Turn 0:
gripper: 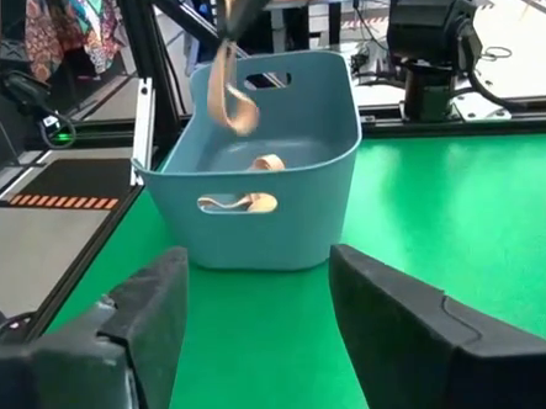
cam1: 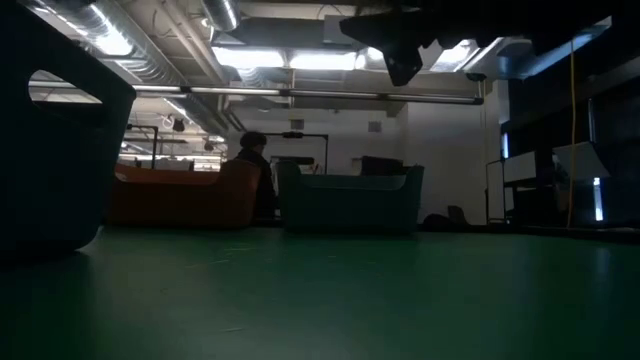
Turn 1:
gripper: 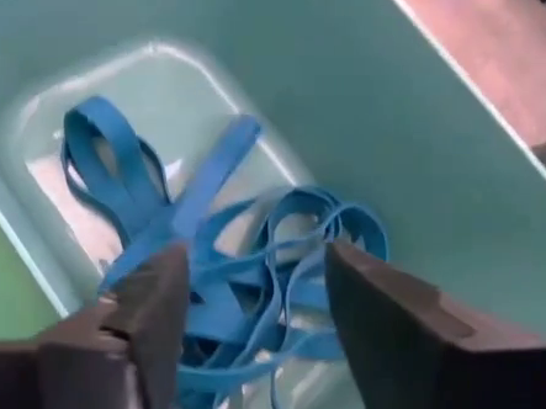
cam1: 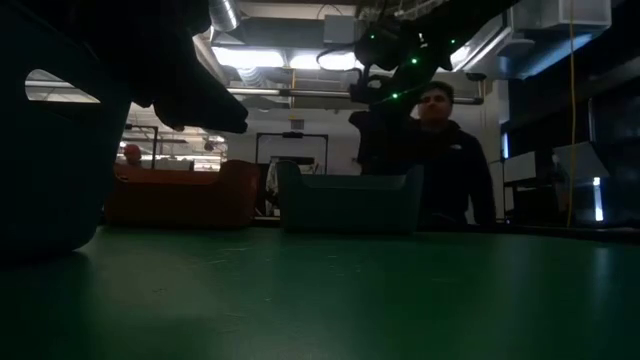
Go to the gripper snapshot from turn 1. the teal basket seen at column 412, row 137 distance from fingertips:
0.149 metres
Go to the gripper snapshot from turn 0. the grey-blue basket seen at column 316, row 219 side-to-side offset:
Right: 0.067 metres
